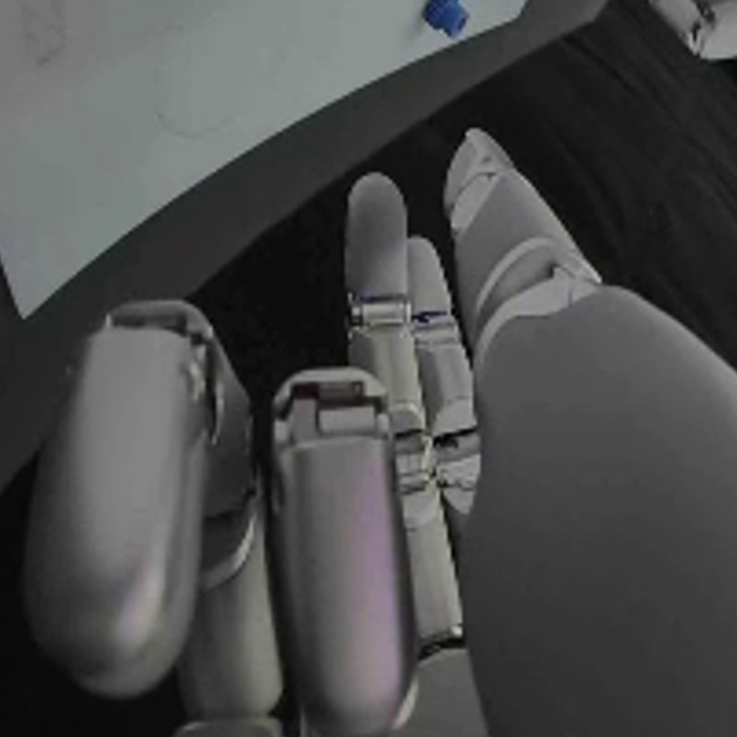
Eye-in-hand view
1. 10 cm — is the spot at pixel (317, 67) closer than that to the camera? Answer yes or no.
no
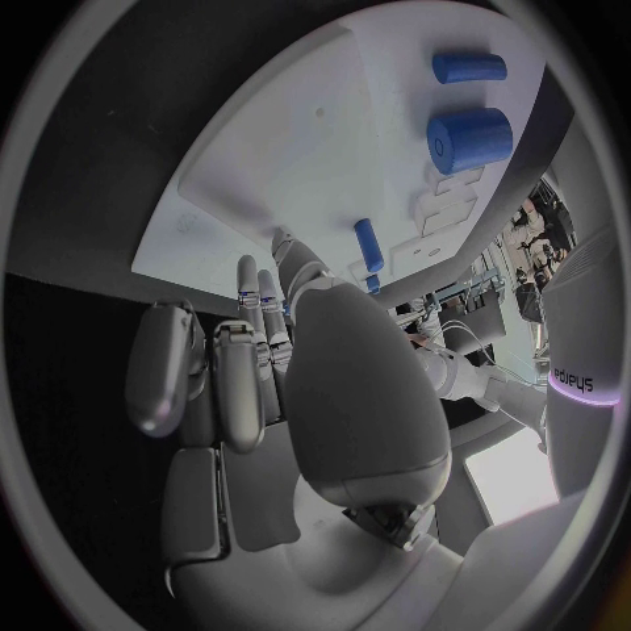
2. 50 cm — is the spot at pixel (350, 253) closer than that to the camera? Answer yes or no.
yes
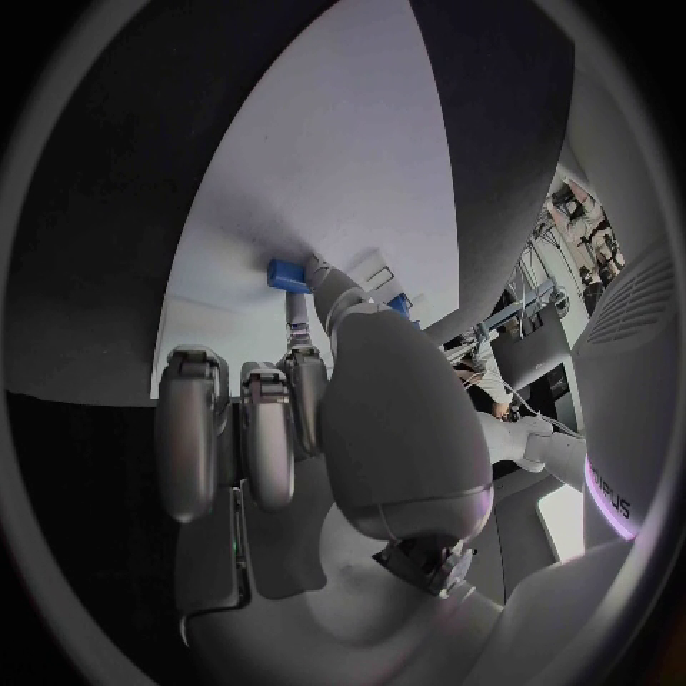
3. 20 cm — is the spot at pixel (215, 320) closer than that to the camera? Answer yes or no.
yes
